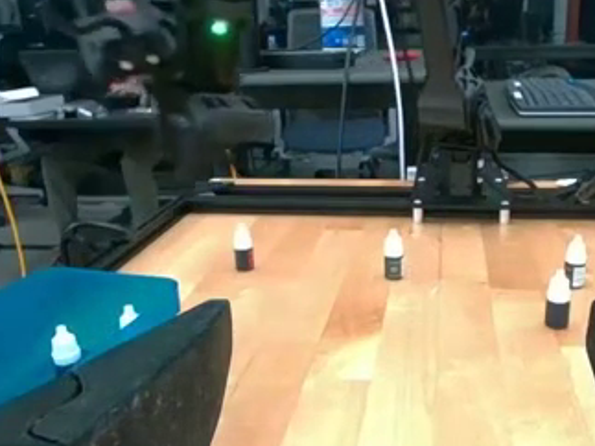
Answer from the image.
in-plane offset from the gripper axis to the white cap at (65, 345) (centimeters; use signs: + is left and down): +21.6, +16.5
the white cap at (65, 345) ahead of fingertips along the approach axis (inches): 10.2
